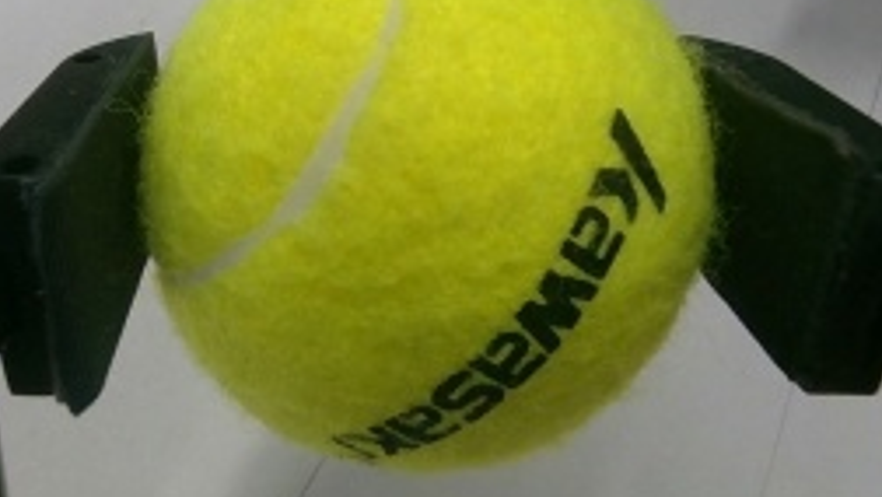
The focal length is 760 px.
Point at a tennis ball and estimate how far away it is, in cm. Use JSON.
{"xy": [428, 162], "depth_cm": 7.0}
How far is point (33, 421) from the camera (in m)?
0.166
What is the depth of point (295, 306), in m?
0.075
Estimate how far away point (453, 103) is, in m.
0.070
